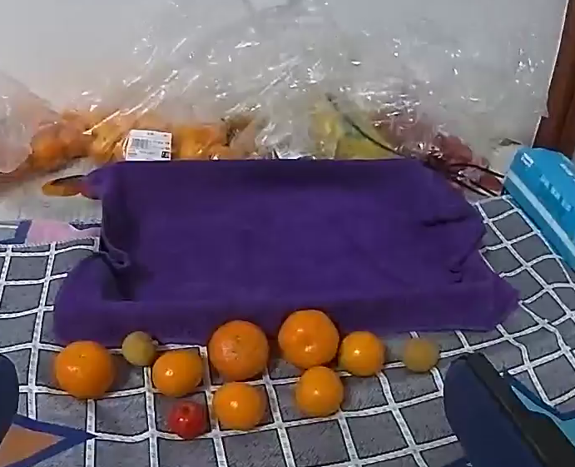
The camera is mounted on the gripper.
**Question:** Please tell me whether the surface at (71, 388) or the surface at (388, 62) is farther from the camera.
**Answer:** surface at (388, 62)

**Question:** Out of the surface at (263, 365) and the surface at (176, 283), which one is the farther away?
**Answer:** surface at (176, 283)

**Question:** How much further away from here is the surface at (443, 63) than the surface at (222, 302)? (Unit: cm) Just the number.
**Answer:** 22.4

